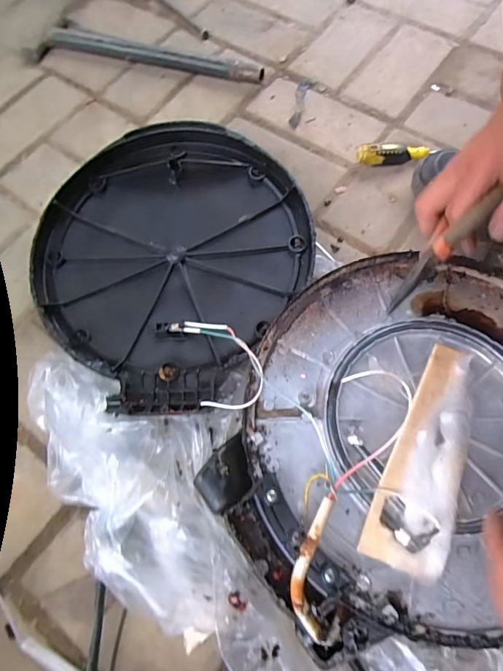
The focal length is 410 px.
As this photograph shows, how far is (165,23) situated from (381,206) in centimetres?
47.2

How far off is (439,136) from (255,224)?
293 mm

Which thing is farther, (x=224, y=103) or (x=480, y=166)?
(x=224, y=103)

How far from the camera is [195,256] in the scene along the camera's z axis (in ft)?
1.60

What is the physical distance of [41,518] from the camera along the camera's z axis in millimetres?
403

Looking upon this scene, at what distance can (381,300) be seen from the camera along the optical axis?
40.3 centimetres

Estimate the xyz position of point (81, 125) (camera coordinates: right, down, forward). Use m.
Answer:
(-0.244, -0.301, 0.595)

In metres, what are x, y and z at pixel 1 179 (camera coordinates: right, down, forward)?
(-0.334, -0.208, 0.555)

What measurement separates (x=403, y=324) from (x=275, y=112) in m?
0.38

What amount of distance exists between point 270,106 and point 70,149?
0.944 ft

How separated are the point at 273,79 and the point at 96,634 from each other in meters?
0.70

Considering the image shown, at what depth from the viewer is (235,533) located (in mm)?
332

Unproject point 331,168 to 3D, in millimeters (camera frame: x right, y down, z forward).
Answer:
(105, -220, 546)

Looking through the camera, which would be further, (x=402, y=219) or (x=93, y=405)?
(x=402, y=219)

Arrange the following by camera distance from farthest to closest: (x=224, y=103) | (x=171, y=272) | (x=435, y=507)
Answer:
(x=224, y=103), (x=171, y=272), (x=435, y=507)

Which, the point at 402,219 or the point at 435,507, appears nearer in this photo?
the point at 435,507

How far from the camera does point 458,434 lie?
335 millimetres

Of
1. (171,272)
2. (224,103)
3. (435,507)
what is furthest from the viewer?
(224,103)

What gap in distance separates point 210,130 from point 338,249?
213 millimetres

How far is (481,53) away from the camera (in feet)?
2.02

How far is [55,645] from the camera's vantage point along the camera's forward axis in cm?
36.0

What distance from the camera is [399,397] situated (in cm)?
37.3

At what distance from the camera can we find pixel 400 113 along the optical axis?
58.0cm
